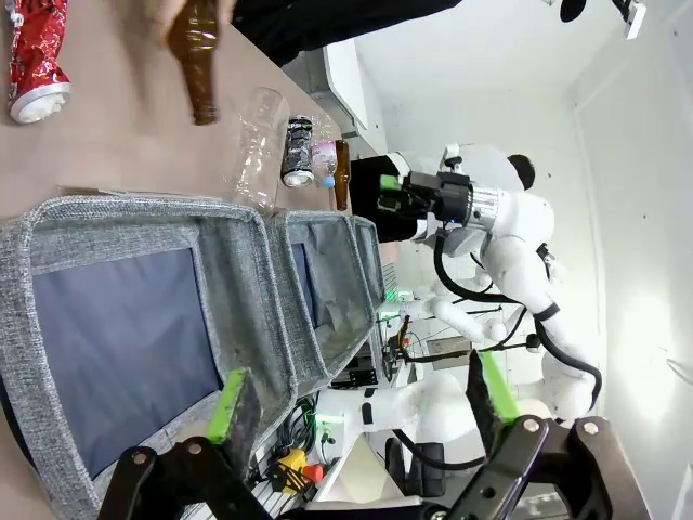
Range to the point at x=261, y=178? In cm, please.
59.3 cm.

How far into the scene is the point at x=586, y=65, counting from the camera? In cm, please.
229.8 cm.

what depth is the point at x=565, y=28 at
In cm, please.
190.6 cm.

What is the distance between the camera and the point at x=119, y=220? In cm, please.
29.4 cm.

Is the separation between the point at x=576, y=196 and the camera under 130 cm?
No.

